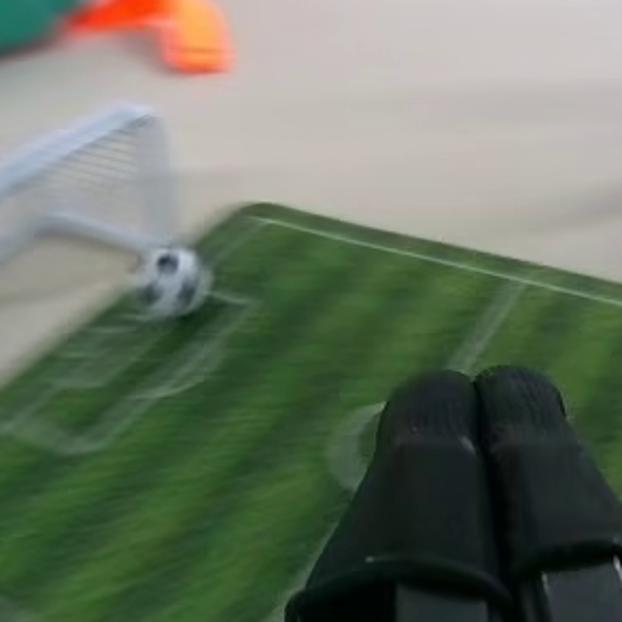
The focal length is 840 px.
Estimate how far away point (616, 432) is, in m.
0.22
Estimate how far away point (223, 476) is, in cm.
21.7
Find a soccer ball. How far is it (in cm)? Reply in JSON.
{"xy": [175, 283], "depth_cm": 27.8}
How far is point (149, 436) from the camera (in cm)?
23.2
